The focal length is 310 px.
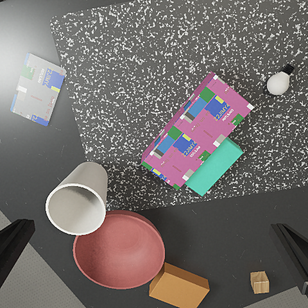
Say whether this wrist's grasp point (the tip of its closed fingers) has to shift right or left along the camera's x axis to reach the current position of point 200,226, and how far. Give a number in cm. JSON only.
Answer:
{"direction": "right", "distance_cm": 7.6}

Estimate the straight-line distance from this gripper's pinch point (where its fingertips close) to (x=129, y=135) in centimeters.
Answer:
34.4

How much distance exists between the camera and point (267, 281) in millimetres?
509

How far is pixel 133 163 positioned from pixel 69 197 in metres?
0.102

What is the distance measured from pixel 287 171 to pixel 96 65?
0.314 m

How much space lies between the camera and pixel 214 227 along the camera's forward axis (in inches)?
19.67

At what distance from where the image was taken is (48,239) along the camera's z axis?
20.16 inches

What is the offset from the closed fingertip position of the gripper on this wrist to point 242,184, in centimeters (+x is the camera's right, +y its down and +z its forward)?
(13.5, 2.1, 36.4)

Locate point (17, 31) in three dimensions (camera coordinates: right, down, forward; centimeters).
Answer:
(-17.4, -15.6, 39.5)

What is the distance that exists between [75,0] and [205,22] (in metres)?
0.163

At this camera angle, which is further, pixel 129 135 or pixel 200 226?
pixel 200 226

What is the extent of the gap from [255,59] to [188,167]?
0.541 ft

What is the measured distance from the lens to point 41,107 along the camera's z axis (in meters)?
0.428

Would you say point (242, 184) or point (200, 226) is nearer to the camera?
point (242, 184)

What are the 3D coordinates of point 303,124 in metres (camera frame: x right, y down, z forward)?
(0.209, -0.041, 0.434)

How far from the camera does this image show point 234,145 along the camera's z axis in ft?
1.369

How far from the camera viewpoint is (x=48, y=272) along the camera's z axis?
138.6 cm

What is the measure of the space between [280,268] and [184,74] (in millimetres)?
367

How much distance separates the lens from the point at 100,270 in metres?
0.496

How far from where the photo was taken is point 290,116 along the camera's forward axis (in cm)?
42.9

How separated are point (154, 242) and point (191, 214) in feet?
0.242

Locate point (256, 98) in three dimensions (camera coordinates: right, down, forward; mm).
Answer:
(140, -75, 421)

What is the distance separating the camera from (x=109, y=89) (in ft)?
1.374
